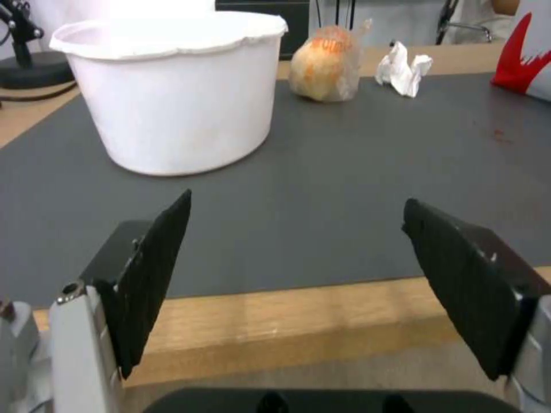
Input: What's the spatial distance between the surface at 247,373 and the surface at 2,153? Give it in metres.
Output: About 0.336 metres.
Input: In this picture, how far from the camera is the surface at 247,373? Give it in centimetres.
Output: About 16.1 centimetres.
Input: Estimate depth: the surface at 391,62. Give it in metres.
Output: About 0.449 metres.
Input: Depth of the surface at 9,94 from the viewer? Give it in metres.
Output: About 0.461 metres.
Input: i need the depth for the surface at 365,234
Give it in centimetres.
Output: About 20.7 centimetres.
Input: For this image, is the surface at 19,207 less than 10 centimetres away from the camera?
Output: No.
